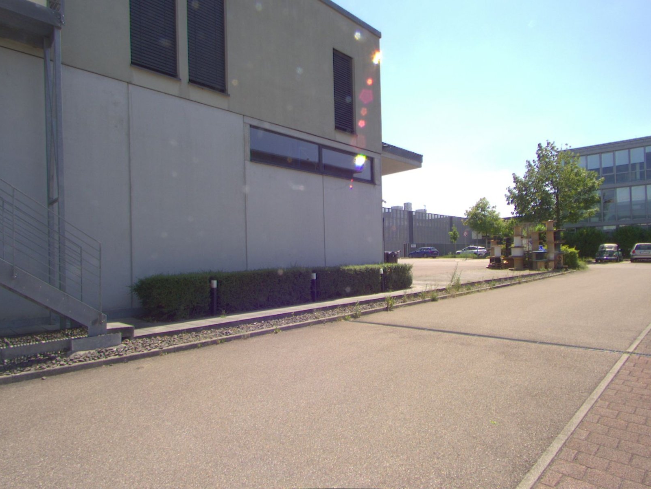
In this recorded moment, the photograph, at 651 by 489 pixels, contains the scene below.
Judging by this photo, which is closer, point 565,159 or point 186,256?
point 186,256

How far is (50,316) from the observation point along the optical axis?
7432mm

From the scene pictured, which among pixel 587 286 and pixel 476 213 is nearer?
pixel 587 286

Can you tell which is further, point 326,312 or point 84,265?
point 326,312

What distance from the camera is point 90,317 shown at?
19.7ft

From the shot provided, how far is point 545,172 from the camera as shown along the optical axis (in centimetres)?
3402

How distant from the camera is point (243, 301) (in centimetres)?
910

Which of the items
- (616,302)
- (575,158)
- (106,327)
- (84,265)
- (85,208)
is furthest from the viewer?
(575,158)

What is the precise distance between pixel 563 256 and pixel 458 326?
20275 mm

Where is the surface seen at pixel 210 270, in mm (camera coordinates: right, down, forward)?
(-2756, 603, 9679)

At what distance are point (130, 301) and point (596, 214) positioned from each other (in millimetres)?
39359

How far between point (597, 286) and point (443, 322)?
10.1 m

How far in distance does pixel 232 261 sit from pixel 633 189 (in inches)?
1722

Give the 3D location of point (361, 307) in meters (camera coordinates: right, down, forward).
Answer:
(0.92, 1.53, 10.08)

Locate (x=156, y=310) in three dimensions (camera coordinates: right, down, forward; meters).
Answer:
(-3.36, 1.26, 8.00)

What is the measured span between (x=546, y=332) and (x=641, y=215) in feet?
137

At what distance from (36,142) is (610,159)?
47.7m

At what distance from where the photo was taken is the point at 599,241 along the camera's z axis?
36.9 m

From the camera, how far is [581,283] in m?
16.3

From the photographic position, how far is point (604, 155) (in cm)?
4035

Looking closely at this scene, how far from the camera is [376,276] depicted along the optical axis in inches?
490

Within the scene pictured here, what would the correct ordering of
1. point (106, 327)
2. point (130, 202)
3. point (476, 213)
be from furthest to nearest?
point (476, 213) > point (130, 202) > point (106, 327)

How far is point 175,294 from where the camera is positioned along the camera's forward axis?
7.95 metres
